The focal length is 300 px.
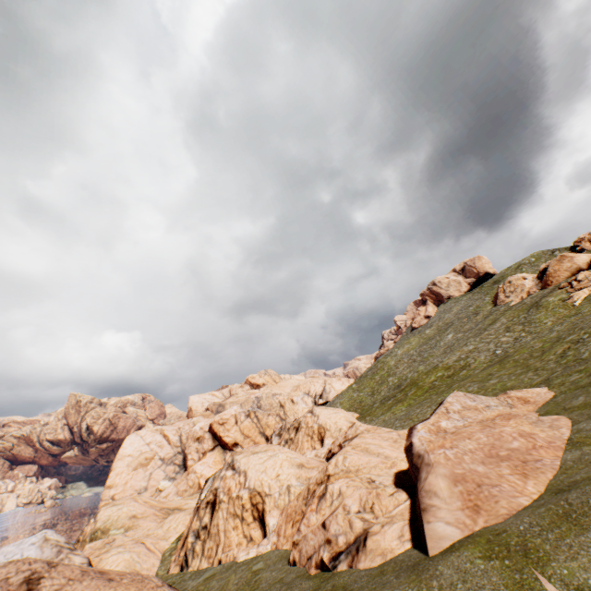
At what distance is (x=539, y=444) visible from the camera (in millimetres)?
10305

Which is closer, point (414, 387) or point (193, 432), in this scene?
point (414, 387)

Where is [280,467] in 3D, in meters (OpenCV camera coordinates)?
(-1.12, 12.61, 21.64)

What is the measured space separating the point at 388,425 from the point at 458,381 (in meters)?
12.5

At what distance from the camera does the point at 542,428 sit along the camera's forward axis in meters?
11.6

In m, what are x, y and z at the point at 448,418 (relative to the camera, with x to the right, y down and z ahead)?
(7.91, 6.38, 15.30)

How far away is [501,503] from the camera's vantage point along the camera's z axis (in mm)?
7477

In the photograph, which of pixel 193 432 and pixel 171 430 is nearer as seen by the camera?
pixel 193 432

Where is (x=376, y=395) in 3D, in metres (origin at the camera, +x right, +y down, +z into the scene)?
(19.33, 23.97, 70.69)

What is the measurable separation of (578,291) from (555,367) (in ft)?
110

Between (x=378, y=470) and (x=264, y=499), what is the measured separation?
8.45 metres

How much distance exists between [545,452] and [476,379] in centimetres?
2404

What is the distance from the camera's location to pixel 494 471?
9.17m

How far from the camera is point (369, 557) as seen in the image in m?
8.98

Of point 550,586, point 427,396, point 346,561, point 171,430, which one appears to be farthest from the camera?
point 171,430

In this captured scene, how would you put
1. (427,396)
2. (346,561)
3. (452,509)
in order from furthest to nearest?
(427,396)
(346,561)
(452,509)

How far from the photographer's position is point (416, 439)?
13117 mm

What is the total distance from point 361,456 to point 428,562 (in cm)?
1177

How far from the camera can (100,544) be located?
25.5m

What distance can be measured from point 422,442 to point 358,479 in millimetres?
4304

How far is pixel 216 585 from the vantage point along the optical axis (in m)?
14.7

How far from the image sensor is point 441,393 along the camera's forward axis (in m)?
34.5
